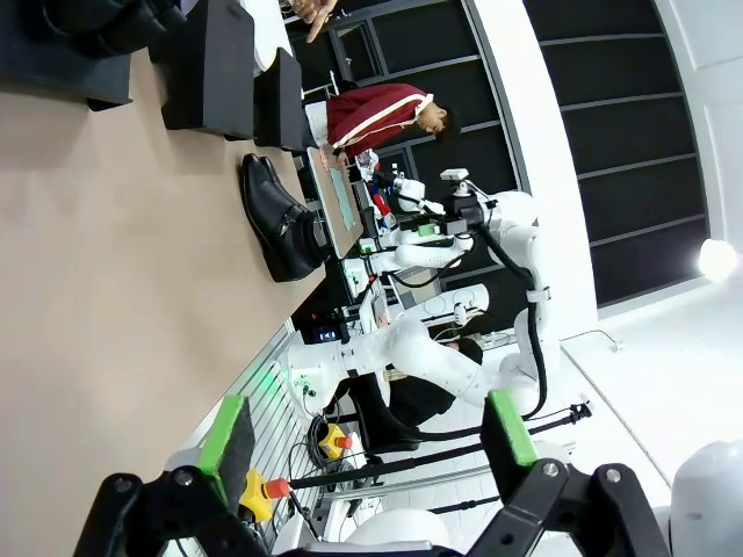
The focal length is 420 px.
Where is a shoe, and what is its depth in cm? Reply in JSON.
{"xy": [282, 223], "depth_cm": 79.2}
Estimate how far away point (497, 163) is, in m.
4.371
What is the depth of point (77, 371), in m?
0.299
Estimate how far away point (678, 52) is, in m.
3.239
